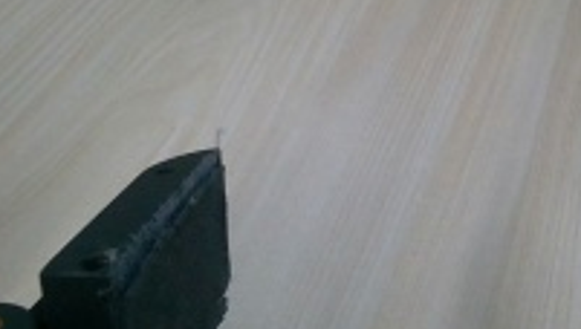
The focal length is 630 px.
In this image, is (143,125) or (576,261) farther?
(143,125)

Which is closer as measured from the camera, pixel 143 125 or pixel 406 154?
pixel 406 154

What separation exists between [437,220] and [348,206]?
0.029 m

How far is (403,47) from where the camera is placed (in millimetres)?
243

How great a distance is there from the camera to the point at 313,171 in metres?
0.216

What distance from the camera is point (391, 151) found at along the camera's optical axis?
215 millimetres

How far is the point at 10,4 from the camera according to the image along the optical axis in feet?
0.971

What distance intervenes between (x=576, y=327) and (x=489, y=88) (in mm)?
94

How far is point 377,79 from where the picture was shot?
0.236 metres

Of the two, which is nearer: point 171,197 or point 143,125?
point 171,197

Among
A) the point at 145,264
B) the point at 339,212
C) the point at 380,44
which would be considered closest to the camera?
the point at 145,264

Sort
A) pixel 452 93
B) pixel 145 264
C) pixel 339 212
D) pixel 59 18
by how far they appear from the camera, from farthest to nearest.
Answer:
pixel 59 18 > pixel 452 93 > pixel 339 212 > pixel 145 264

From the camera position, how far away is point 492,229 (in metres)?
0.191

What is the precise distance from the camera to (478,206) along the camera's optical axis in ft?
0.645

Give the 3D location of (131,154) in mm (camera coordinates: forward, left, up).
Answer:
(233, 55, 4)

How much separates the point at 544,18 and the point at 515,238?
0.342 feet

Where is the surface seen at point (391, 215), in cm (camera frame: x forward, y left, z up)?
(20.0, -3.3, -1.6)

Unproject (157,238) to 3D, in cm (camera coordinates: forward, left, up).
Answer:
(8.0, 1.6, -0.9)

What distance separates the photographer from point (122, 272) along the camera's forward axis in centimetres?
7.3

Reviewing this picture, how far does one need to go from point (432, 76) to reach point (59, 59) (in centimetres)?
15.0

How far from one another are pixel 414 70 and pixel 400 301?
94mm

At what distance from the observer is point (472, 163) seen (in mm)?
207

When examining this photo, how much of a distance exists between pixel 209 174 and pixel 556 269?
127 mm
